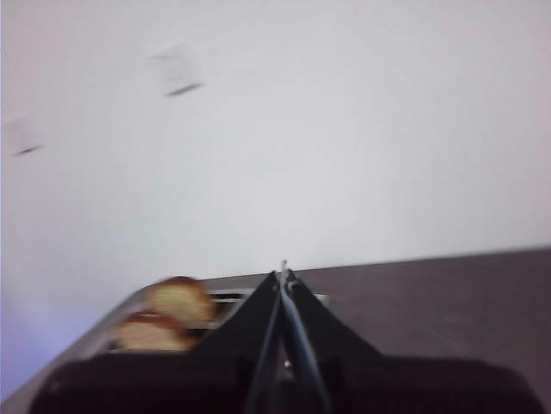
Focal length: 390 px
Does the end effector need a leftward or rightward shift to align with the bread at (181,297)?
left

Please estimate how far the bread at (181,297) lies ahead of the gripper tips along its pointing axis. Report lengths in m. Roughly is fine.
0.32

